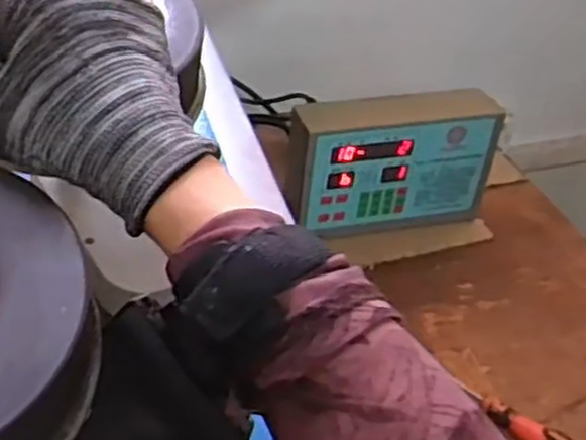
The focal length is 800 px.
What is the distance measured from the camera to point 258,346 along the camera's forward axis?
0.28 m

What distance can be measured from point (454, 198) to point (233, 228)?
0.68 m

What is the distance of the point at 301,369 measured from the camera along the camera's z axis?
0.27m

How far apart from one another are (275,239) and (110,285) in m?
0.15

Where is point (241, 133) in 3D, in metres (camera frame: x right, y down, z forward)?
(-0.046, -0.074, 0.675)

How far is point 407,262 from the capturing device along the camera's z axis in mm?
933

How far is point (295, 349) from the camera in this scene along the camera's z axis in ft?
0.88

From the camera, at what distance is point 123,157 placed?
0.29 metres

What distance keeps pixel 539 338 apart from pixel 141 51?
0.64 m

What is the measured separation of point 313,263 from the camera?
0.29 m

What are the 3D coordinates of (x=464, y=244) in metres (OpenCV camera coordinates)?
(0.192, 0.026, 0.952)

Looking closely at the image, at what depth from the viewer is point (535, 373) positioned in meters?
0.82

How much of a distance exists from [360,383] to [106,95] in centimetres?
13.8

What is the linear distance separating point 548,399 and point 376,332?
588 mm

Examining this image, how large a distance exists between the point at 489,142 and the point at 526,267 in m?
0.17

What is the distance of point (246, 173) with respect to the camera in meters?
0.64

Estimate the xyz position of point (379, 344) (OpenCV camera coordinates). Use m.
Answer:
(0.027, 0.040, 0.271)

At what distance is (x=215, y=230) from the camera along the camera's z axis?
28.2 centimetres
